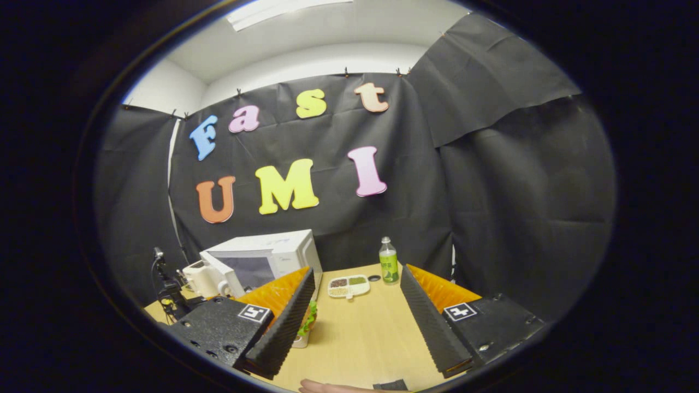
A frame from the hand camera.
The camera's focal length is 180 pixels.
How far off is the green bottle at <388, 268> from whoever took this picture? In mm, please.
About 571 mm
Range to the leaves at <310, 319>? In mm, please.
About 301 mm
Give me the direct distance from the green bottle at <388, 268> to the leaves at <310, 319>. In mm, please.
About 354 mm
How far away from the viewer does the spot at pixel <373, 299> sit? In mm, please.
About 498 mm
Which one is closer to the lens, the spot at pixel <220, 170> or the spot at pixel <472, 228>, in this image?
The spot at pixel <472, 228>
